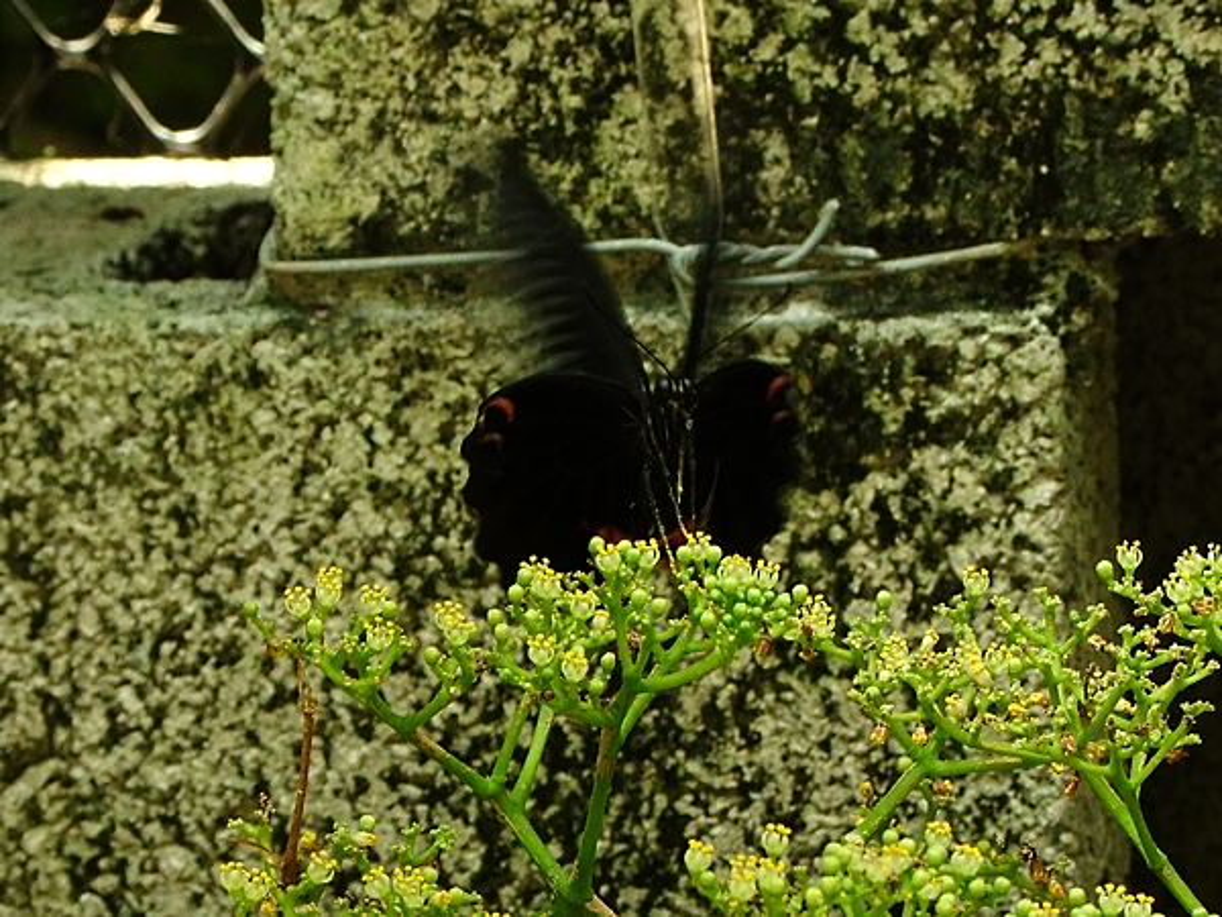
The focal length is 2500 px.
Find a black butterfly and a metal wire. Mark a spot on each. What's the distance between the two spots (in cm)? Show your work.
Black butterfly: at (614, 416), depth: about 54.9 cm
Metal wire: at (687, 255), depth: about 59.0 cm
Difference in the image plane: about 4.2 cm
Depth difference = 59.0 - 54.9 = 4.1 cm
Straight-line distance = sqrt(difference in the image plane^2 + depth difference^2) = sqrt(4.2^2 + 4.1^2) = 5.9 cm
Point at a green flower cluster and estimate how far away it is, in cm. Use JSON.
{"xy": [638, 624], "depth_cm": 48.7}
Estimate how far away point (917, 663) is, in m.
0.48
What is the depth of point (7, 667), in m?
0.61
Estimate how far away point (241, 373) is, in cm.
60.7
